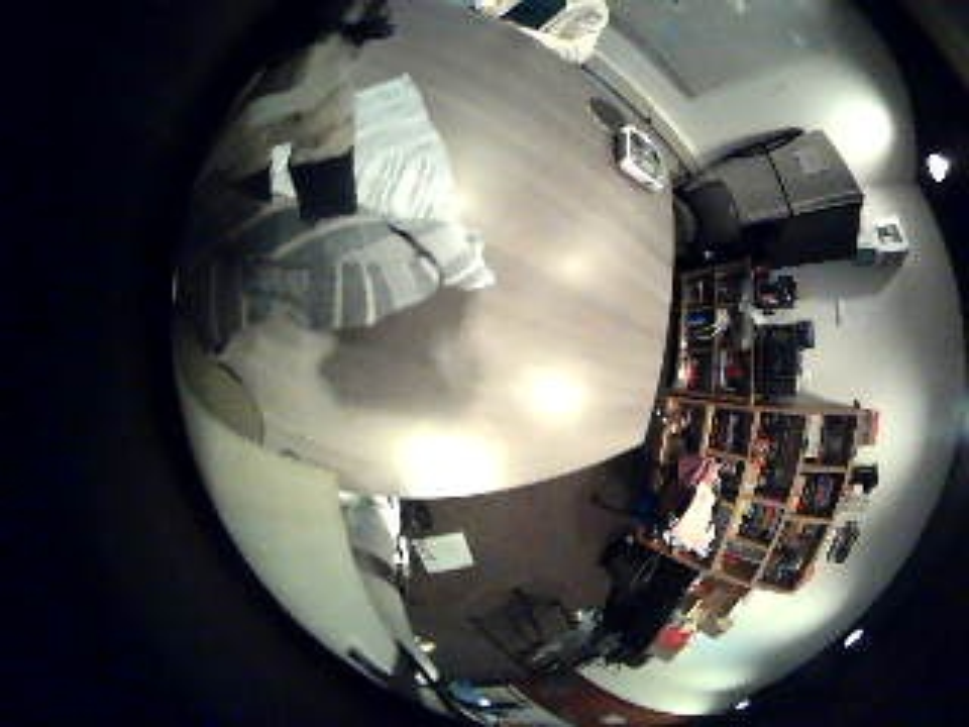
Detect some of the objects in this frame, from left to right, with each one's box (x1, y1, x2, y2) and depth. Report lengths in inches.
- white electronic device: [615, 124, 666, 191], 20.7 in
- wooden bookshelf: [675, 261, 754, 403], 66.6 in

